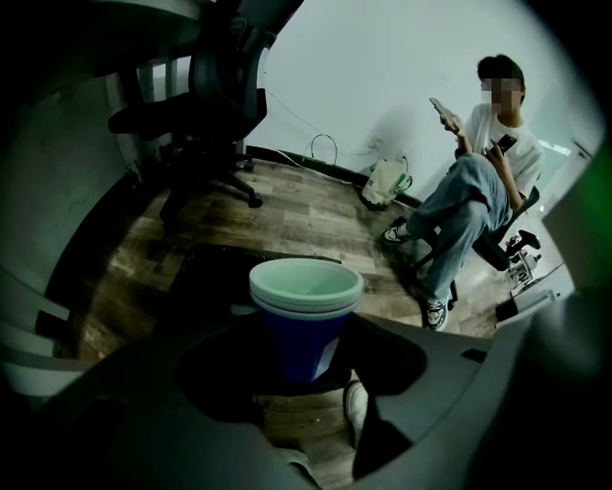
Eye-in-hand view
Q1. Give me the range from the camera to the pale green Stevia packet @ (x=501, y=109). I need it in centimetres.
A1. I don't see the pale green Stevia packet anywhere in the frame.

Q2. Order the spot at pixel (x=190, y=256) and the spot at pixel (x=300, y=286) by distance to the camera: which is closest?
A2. The spot at pixel (x=300, y=286)

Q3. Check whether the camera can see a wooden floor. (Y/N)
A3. Y

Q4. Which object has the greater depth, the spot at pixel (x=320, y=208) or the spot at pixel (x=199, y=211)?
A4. The spot at pixel (x=320, y=208)

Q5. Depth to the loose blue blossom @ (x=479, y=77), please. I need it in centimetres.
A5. I can't see the loose blue blossom here.

